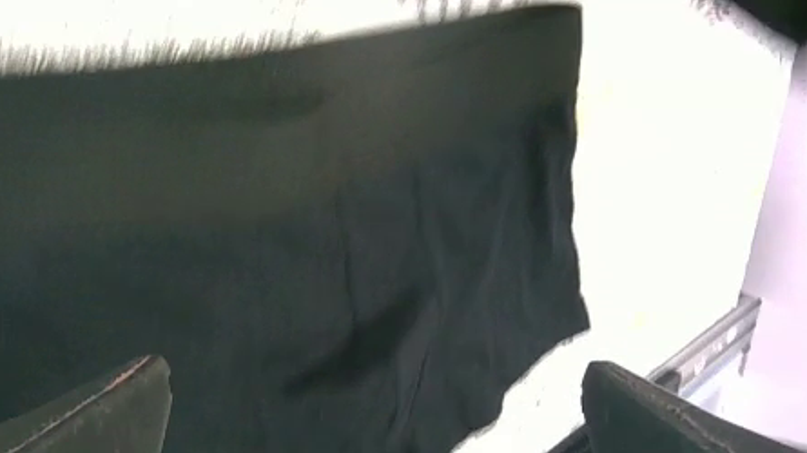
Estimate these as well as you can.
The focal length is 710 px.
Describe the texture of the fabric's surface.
Soft, with creases and folds
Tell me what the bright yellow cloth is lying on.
The cloth is dark, not yellow; it's on a white surface
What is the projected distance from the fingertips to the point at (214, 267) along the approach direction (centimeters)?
8.2 cm
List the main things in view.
Dark fabric, white surface, gripper tips, metal rail
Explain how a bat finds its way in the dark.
Many bats use echolocation, making calls and listening for the echoes.
